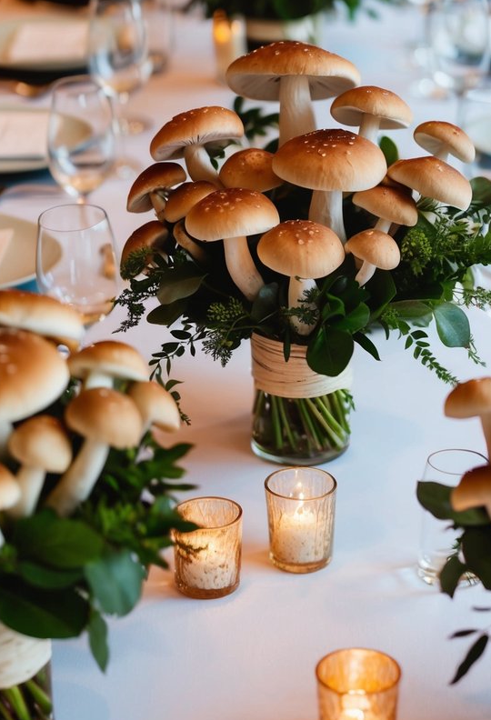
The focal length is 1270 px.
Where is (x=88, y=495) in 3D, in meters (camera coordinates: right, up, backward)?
(-0.11, -0.10, -0.92)

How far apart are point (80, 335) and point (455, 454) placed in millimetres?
394

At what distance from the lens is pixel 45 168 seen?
2.04 meters

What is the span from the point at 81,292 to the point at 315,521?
0.41 meters

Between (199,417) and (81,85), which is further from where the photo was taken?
(81,85)

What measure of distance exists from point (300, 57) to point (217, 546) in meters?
0.50

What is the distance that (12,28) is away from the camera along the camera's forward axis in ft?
8.75

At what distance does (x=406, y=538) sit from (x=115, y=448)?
0.41 metres

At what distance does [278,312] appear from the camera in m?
1.23

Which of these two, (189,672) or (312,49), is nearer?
(189,672)

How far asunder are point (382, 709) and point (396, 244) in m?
0.45

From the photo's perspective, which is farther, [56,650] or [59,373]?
[56,650]

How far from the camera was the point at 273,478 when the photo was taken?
1158 mm

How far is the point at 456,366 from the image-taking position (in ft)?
4.94

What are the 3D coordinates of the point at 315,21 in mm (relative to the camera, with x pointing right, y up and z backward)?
(135, 659, -2445)

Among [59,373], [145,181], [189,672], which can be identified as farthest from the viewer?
[145,181]

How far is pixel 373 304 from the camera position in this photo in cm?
122

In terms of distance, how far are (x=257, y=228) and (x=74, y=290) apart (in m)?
0.34

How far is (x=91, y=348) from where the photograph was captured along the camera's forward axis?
91cm

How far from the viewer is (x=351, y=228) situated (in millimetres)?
1311

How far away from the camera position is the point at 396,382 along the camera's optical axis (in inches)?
58.6

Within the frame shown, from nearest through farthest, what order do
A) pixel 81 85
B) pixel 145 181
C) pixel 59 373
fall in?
pixel 59 373, pixel 145 181, pixel 81 85

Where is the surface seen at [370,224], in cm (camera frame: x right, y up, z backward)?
(13, 14, -130)
